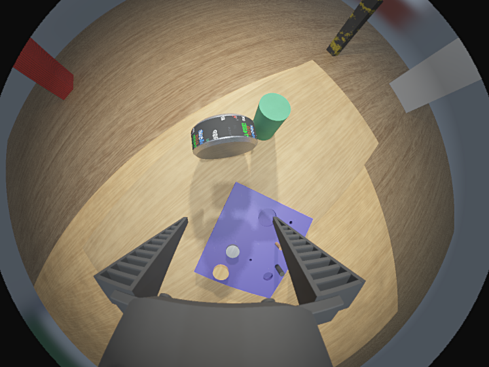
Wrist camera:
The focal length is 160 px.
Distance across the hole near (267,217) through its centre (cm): 2.8
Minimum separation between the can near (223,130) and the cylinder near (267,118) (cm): 0.5
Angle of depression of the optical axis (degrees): 84
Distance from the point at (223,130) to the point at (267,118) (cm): 5.5
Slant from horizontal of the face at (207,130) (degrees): 24
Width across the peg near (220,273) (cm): 2.3
